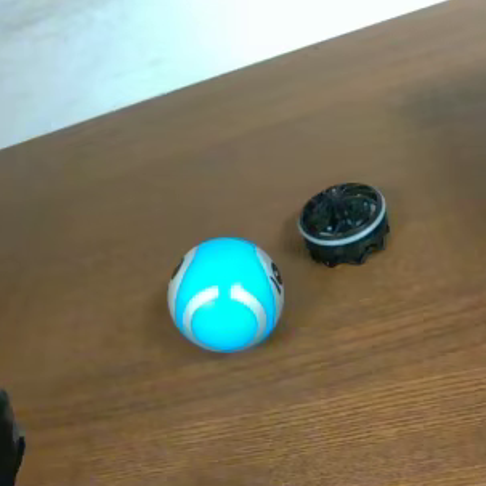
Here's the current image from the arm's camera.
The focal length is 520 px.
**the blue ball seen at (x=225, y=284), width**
57 mm, roughly.

